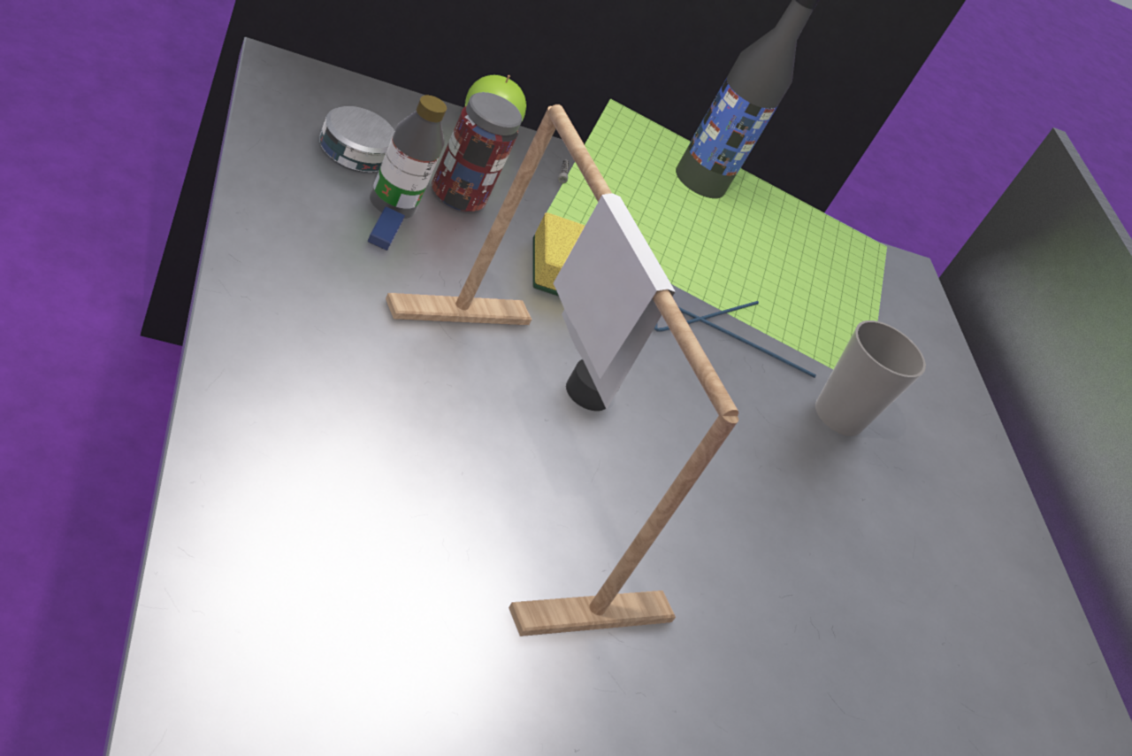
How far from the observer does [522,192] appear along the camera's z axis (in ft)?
4.366

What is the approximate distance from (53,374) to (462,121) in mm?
1088

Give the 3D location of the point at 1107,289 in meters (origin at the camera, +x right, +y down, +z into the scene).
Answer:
(0.664, -0.109, 1.667)

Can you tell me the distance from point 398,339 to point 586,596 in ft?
1.111

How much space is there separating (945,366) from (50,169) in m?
1.757

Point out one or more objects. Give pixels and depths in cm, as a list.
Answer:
- block [386, 228]: 147.1 cm

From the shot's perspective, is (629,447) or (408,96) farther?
(408,96)

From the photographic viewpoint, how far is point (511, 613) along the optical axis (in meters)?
1.169

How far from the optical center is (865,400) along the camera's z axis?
1524mm

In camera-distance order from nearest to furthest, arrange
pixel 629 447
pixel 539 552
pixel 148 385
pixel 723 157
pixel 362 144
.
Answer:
pixel 539 552 → pixel 629 447 → pixel 362 144 → pixel 723 157 → pixel 148 385

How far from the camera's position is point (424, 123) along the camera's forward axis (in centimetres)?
144.9

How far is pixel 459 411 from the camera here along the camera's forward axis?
1.330 meters

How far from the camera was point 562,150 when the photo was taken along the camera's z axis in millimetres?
1769

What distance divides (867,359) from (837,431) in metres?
0.109

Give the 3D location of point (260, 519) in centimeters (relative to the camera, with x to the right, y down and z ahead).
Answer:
(-25.5, 11.8, 113.6)

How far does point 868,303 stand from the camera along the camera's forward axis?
1808 millimetres

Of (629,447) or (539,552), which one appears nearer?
(539,552)

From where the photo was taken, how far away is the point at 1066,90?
538.6 centimetres
